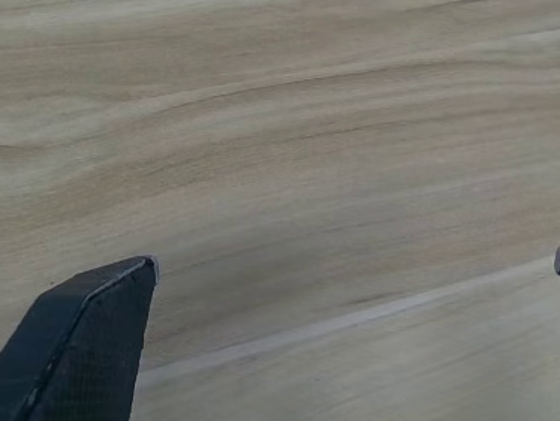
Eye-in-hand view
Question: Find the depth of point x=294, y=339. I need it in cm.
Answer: Roughly 13.1 cm from the viewpoint.

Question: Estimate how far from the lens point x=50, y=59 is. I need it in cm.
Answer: 17.0 cm, roughly.

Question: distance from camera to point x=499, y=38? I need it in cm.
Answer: About 20.1 cm from the camera.

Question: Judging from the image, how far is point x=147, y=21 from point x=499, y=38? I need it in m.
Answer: ~0.120 m

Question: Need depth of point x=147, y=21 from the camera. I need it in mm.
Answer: 185 mm or so.

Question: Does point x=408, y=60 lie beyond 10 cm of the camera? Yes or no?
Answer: yes

